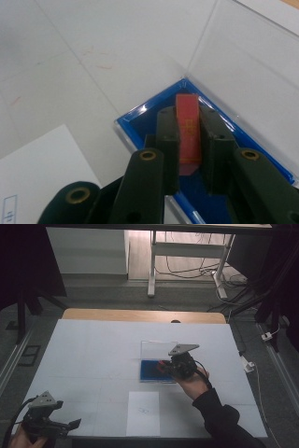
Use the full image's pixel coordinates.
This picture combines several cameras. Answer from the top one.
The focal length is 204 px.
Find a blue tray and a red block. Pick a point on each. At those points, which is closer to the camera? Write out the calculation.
Blue tray: pixel (133, 122), depth ≈ 18.5 cm
Red block: pixel (187, 128), depth ≈ 9.4 cm
Comparison: 9.4 < 18.5
Answer: red block
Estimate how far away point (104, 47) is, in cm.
26.3
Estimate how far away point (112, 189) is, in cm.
6.6
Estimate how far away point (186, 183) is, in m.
0.155
